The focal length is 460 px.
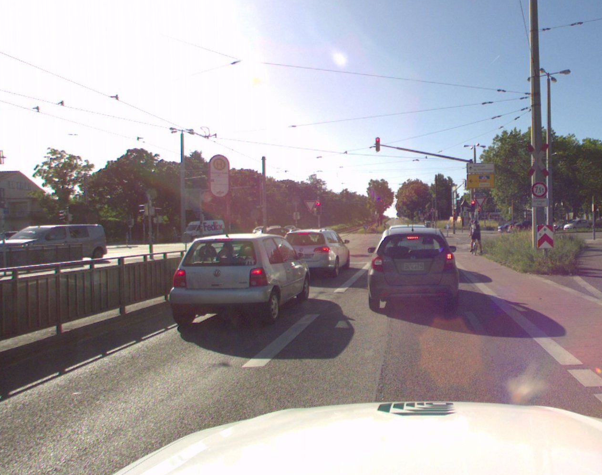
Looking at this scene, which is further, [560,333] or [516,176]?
[516,176]

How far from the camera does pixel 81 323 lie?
26.8ft

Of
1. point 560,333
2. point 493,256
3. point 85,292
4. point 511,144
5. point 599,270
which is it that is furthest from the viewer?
point 511,144

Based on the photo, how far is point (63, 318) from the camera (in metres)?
7.66

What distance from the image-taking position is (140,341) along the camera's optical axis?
7.12 metres

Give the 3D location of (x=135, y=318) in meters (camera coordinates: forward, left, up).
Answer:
(8.62, 2.59, -1.34)

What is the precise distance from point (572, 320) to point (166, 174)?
230 ft

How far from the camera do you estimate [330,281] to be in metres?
13.2

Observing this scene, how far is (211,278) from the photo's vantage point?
7703 mm

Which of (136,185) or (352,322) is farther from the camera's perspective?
(136,185)

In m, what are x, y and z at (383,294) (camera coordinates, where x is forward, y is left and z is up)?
(8.15, -1.53, -1.00)

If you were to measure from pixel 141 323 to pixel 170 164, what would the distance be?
8009cm

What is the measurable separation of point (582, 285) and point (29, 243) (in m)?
23.0

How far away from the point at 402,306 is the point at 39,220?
269 feet

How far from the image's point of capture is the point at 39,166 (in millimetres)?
73856

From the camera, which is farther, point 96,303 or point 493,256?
point 493,256

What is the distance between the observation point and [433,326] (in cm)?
685

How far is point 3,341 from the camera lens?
7.08m

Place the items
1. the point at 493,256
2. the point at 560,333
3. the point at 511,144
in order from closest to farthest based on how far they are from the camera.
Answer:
the point at 560,333 → the point at 493,256 → the point at 511,144

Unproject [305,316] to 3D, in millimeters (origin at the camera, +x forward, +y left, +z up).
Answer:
(8191, -162, -1333)

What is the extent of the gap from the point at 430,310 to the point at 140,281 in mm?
5379

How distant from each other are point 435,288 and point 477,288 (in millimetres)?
3195

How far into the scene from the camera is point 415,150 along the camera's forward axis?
97.0ft
